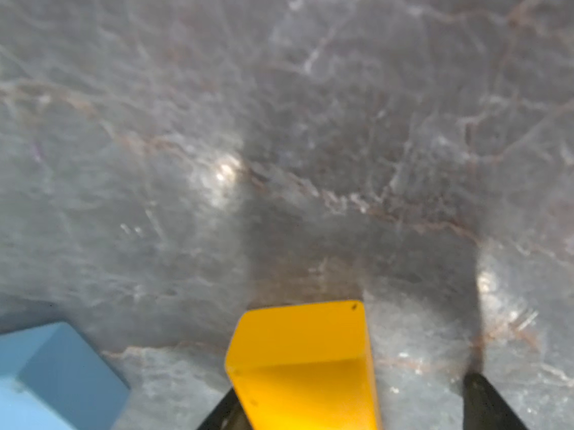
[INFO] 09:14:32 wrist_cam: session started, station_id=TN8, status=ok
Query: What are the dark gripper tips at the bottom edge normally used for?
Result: Grasping and holding objects
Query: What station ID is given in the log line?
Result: The station ID is TN8.
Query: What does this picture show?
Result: A yellow-orange block and a blue block sit on a grey, veined stone-like surface, with dark gripper tips at the bottom edge.
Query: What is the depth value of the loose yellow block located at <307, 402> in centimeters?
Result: about 7.6 cm
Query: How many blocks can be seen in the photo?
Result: Two blocks
